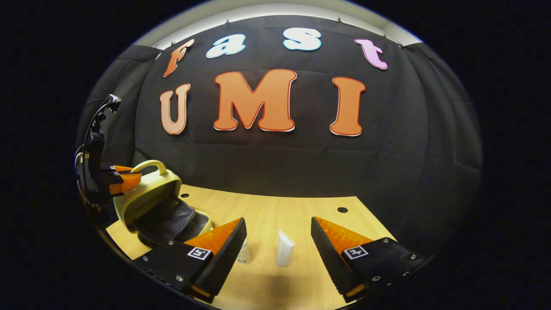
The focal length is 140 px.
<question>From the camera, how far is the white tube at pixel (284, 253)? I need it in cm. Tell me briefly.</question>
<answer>Close to 25.6 centimeters.</answer>
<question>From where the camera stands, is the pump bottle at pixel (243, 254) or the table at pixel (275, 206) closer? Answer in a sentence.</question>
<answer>The pump bottle is closest.</answer>
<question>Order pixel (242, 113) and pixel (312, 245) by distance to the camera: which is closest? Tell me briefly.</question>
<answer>Pixel (312, 245), I think.</answer>
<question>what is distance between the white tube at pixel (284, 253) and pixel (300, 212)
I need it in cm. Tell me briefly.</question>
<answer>Looks like 33.3 centimeters.</answer>
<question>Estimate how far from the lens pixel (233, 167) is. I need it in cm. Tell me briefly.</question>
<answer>Close to 65.1 centimeters.</answer>
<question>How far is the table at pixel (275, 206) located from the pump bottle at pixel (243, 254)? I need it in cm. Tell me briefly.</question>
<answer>Close to 36.3 centimeters.</answer>
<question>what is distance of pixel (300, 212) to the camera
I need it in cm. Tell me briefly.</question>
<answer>About 57.6 centimeters.</answer>
